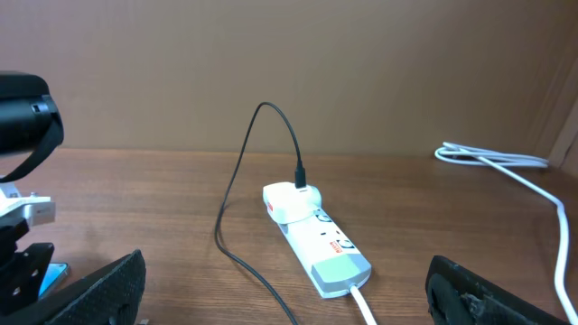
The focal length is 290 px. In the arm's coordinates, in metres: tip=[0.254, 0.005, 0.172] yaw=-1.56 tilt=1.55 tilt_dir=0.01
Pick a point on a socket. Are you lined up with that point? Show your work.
Socket: pixel (323, 249)
Spot straight below the gripper: below the picture
Error right in the picture ≈ 0.045 m
Error up in the picture ≈ 0.187 m
Picture right, in the arm's axes = (cos(yaw), sin(yaw)) = (cos(-1.56), sin(-1.56)) = (0.011, -1.000)
Picture up, in the arm's axes = (-sin(yaw), cos(yaw)) = (1.000, 0.011)
Move = error right * picture right + error up * picture up = 0.045 * (0.011, -1.000) + 0.187 * (1.000, 0.011) = (0.187, -0.043) m
Target = tip + move = (0.254, 0.005) + (0.187, -0.043) = (0.441, -0.038) m
Distance to move = sqrt(0.187^2 + (-0.043)^2) = 0.192 m
Lined up (within 0.02 m)? 0.192 >= 0.02, so no
